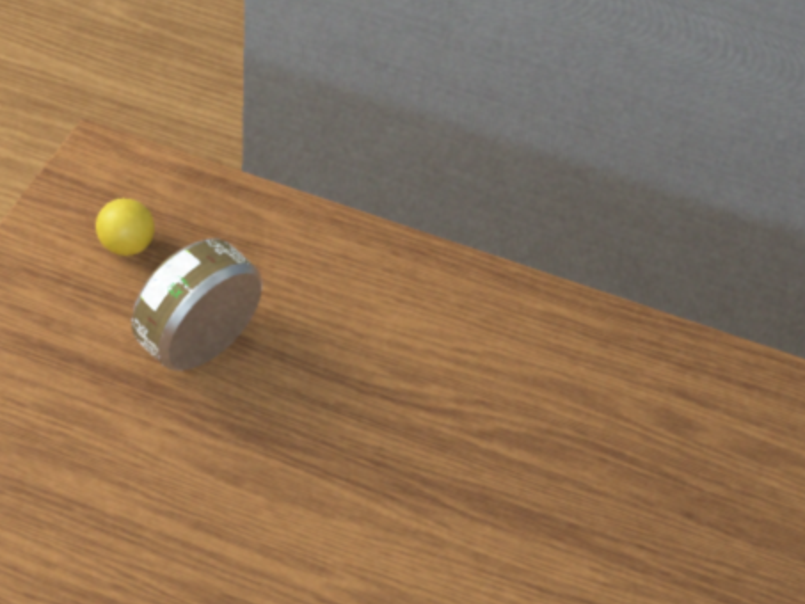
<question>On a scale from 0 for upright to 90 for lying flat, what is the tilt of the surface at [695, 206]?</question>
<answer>0°</answer>
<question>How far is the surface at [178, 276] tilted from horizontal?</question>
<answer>18°</answer>
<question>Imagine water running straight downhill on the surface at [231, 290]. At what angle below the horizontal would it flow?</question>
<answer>90°</answer>
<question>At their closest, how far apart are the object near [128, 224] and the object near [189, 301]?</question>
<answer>6.1 cm</answer>
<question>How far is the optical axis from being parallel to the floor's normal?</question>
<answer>38°</answer>
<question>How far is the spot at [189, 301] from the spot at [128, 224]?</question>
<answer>11.5 cm</answer>
